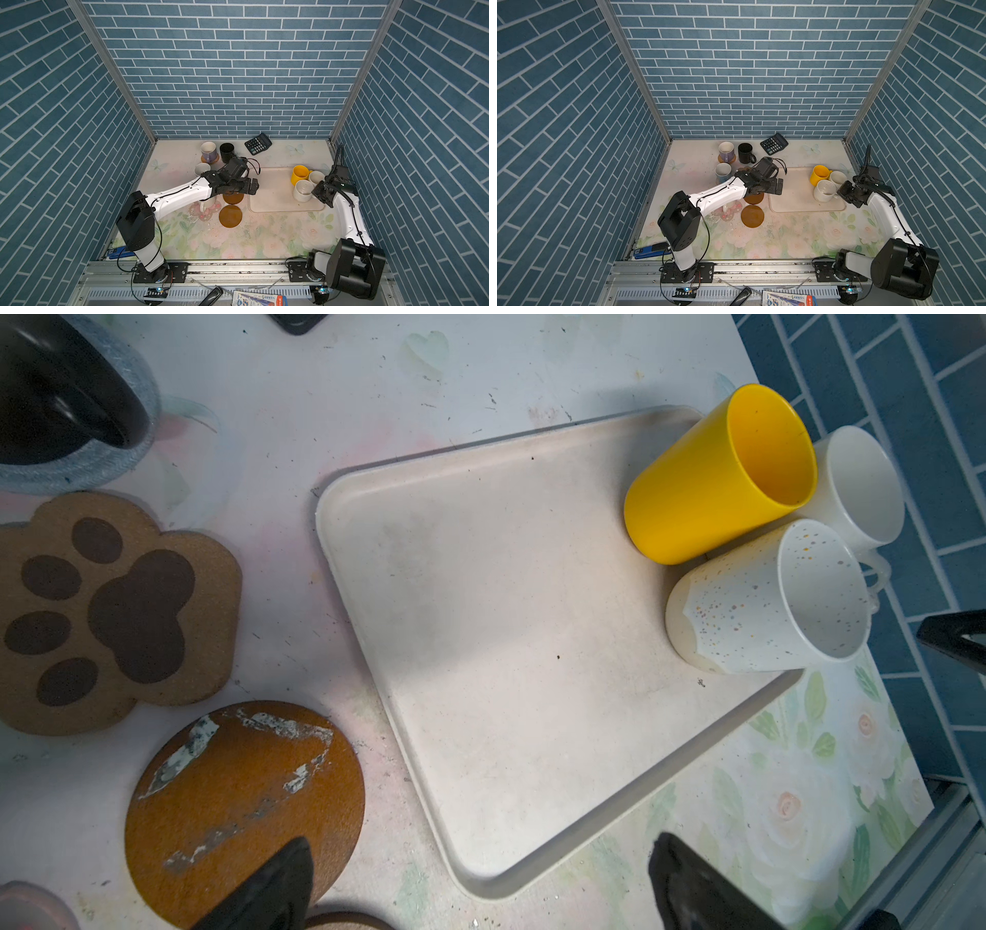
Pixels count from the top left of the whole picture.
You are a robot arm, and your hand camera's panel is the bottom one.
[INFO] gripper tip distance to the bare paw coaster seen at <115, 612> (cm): 22.1
